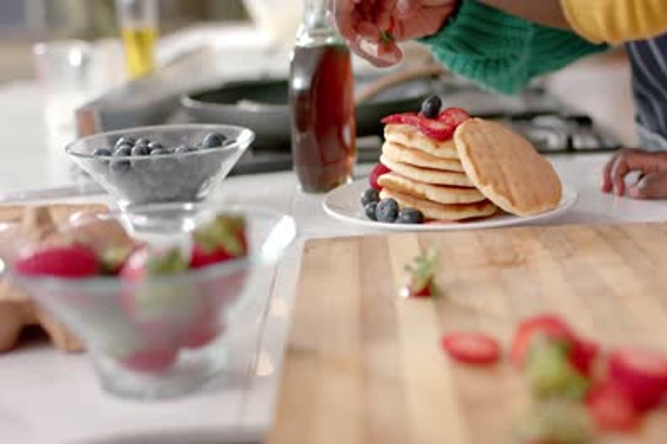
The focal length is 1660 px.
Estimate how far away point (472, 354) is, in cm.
100.2
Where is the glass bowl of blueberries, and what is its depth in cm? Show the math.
Location: (160, 160)
Endpoints: (81, 167), (248, 147)
Span in the image = sqrt((248 - 81)**2 + (167 - 147)**2) = 168 px
True span ~ 13.5 cm
Depth = focal length * true span / span in the image = 1660 * 13.5 / 168 = 133.4 cm
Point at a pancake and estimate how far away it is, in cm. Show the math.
Location: (442, 207)
Endpoints: (381, 197), (492, 214)
Span in the image = sqrt((492 - 381)**2 + (214 - 197)**2) = 112 px
True span ~ 8.8 cm
Depth = focal length * true span / span in the image = 1660 * 8.8 / 112 = 130.4 cm
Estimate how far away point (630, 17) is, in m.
1.216
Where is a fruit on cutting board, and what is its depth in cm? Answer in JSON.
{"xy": [644, 375], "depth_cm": 95.3}
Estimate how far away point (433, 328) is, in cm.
106.0
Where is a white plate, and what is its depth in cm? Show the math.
Location: (354, 211)
Endpoints: (324, 207), (566, 211)
Span in the image = sqrt((566 - 324)**2 + (211 - 207)**2) = 242 px
True span ~ 20.1 cm
Depth = focal length * true span / span in the image = 1660 * 20.1 / 242 = 137.9 cm
